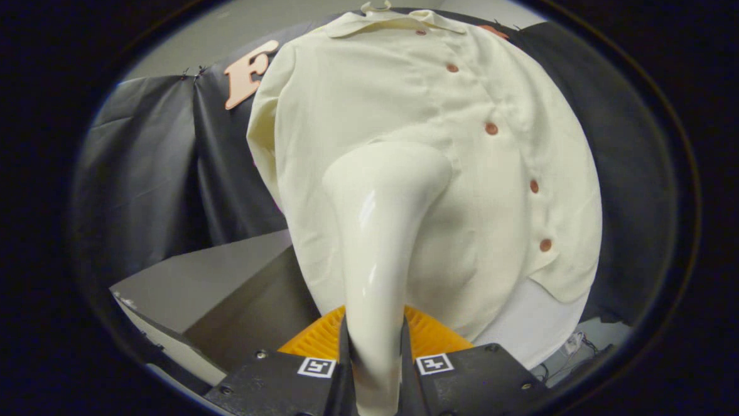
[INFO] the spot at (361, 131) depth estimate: 18 centimeters
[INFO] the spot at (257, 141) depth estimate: 19 centimeters
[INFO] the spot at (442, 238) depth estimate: 17 centimeters
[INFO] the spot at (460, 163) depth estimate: 17 centimeters
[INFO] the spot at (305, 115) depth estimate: 18 centimeters
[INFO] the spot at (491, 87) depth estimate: 17 centimeters
